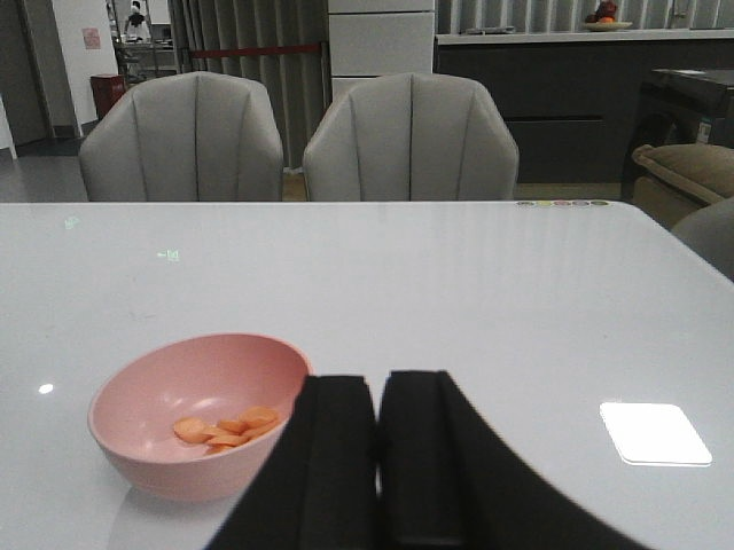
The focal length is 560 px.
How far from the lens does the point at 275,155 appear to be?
1234 mm

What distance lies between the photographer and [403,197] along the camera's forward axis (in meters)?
1.301

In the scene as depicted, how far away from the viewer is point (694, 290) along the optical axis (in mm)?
588

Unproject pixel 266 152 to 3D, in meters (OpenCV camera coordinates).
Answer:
(-0.214, -0.238, 1.240)

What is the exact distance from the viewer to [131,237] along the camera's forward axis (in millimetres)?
779

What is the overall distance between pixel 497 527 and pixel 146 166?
1.389 meters

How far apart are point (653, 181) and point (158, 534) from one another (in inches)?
56.81

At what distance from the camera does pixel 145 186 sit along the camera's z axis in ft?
4.375

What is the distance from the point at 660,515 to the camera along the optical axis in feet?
1.070

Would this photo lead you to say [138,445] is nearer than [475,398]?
Yes

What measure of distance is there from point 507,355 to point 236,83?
107.4 cm

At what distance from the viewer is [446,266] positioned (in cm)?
66.3

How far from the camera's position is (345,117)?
1248 millimetres

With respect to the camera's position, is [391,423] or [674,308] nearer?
[391,423]

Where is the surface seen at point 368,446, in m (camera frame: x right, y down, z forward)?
(0.001, 0.030, 0.092)

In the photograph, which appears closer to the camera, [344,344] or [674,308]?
[344,344]

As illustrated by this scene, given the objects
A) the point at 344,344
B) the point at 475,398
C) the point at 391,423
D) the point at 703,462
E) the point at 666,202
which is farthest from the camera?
the point at 666,202

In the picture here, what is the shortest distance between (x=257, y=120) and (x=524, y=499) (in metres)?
1.273

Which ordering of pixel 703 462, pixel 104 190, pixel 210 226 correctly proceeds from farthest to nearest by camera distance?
1. pixel 104 190
2. pixel 210 226
3. pixel 703 462

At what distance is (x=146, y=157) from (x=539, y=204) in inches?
36.14

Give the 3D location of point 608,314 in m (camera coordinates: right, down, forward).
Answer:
(0.235, 0.051, 0.546)

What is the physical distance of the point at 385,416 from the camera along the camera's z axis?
0.102 m

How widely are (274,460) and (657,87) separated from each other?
6.656ft
